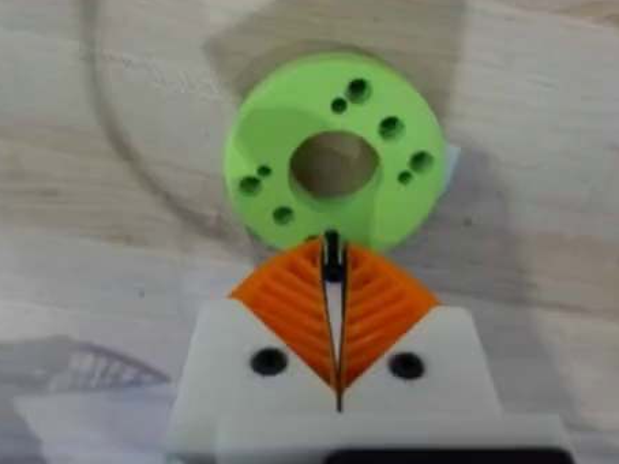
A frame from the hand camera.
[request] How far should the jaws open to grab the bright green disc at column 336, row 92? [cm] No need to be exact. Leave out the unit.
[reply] 9
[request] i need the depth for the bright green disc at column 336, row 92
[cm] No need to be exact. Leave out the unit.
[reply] 18
